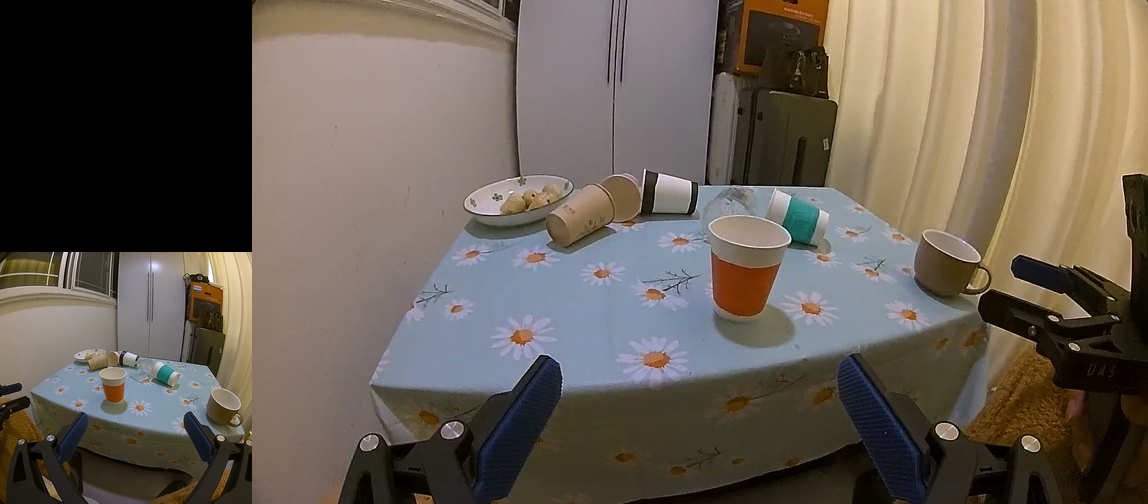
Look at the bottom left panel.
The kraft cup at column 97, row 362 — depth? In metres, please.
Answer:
0.536 metres
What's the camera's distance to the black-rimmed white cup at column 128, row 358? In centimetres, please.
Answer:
55.4 centimetres
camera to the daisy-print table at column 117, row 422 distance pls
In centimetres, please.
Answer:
27.8 centimetres
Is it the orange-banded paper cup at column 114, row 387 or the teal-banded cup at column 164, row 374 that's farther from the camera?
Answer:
The teal-banded cup
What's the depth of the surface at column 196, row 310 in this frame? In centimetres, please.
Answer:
106.3 centimetres
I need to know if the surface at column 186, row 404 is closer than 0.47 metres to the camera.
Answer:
Yes
